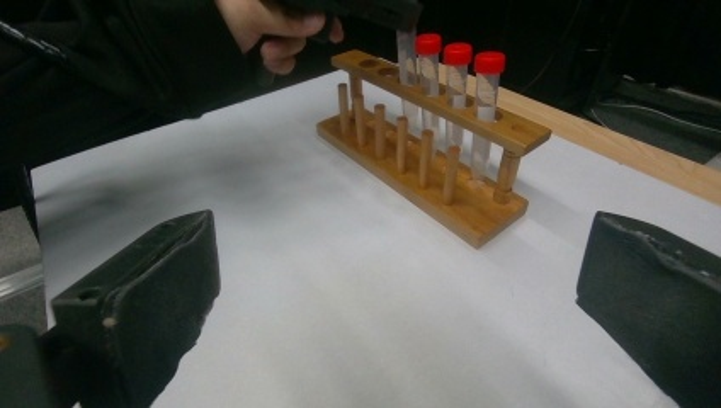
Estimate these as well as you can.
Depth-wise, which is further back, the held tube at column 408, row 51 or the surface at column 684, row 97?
the surface at column 684, row 97
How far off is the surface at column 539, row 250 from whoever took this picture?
30 cm
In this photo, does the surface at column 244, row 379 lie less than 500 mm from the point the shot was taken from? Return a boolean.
true
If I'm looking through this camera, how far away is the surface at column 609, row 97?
175 cm
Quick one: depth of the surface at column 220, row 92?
30 cm
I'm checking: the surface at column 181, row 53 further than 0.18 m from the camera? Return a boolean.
true
